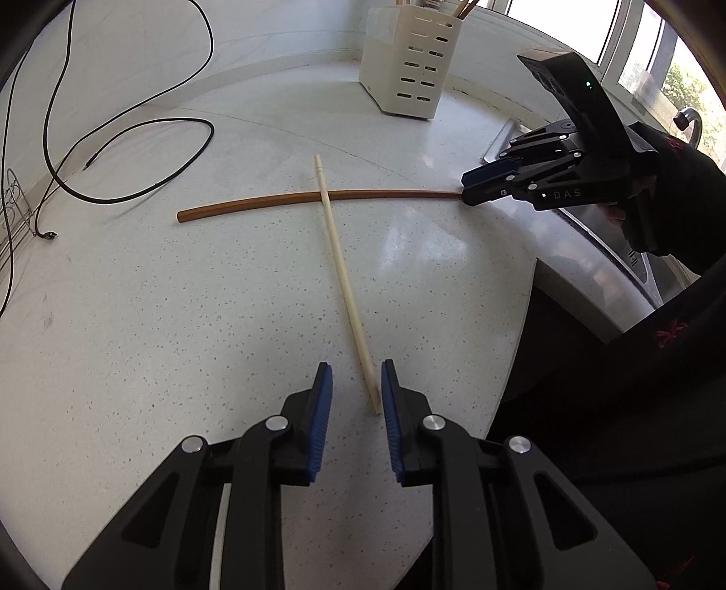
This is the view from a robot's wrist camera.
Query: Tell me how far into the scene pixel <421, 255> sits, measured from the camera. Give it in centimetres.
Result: Its depth is about 18.1 cm.
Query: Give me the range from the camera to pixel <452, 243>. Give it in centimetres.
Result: Somewhere near 19.3 cm.
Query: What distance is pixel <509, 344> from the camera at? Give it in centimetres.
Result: Approximately 15.5 cm.
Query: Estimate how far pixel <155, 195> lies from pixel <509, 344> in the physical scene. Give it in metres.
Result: About 0.301 m.
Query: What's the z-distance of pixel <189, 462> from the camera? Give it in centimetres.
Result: The depth is 5.6 cm.
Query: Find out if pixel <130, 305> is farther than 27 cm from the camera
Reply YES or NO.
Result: NO
